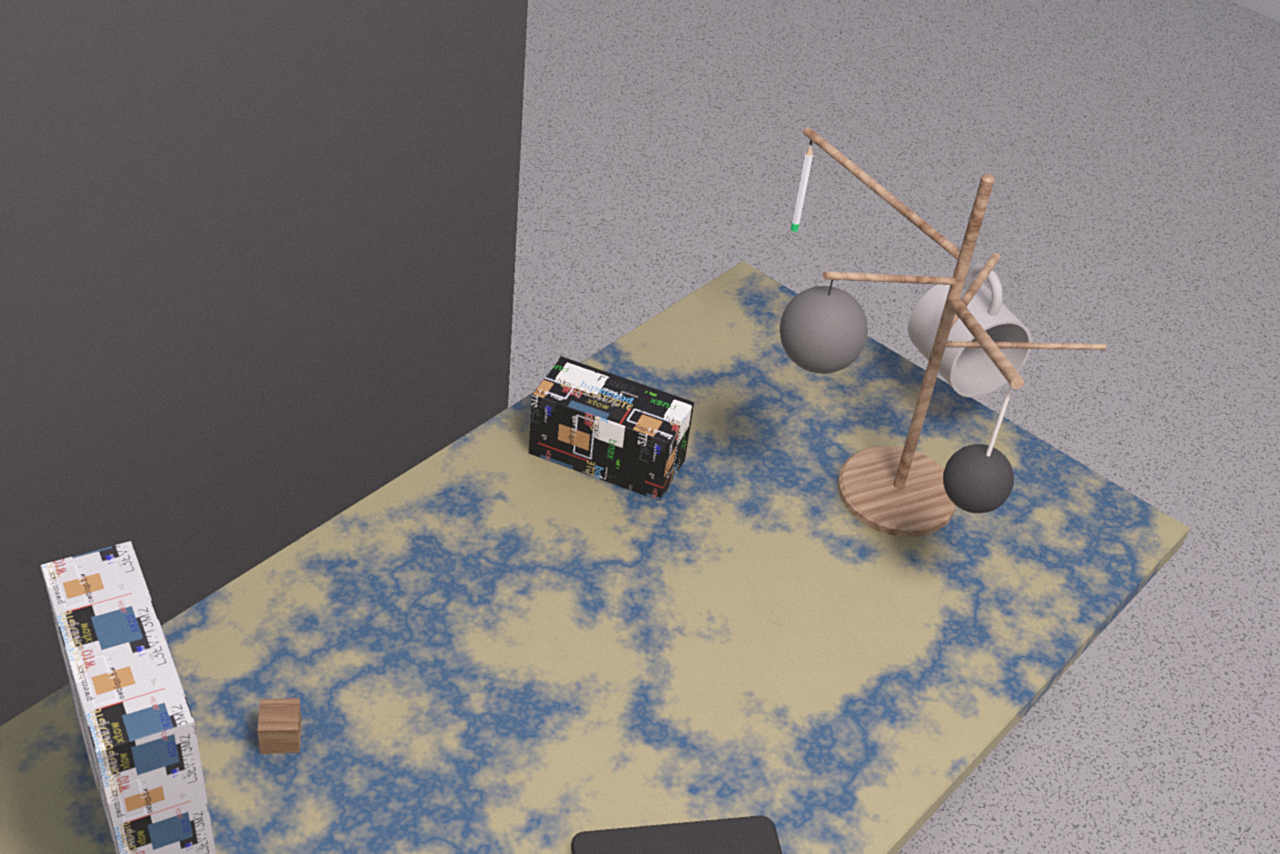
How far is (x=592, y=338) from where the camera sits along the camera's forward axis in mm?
2582

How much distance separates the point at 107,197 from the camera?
4.901 feet

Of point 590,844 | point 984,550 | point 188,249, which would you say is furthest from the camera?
point 188,249

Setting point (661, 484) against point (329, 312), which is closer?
point (661, 484)

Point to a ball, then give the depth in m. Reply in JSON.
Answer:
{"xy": [978, 479], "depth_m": 1.250}

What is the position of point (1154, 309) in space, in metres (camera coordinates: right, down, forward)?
(0.914, -0.209, 2.787)

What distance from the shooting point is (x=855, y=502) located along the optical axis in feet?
4.804

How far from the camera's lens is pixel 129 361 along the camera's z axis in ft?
5.340

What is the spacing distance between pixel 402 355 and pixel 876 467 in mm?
724

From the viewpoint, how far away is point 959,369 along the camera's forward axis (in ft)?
5.040

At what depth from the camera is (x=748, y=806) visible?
122.4cm

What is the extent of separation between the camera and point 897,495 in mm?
1476

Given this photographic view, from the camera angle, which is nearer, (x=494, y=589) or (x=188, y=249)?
(x=494, y=589)

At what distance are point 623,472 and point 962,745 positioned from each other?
1.290 ft

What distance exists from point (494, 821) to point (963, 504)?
44.7 centimetres

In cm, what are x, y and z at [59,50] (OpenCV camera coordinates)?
(-50.7, -32.9, 137.0)

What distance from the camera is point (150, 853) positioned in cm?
106.0

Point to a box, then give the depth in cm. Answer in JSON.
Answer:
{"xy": [610, 427], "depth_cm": 142.6}

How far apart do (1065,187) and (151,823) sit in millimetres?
2433
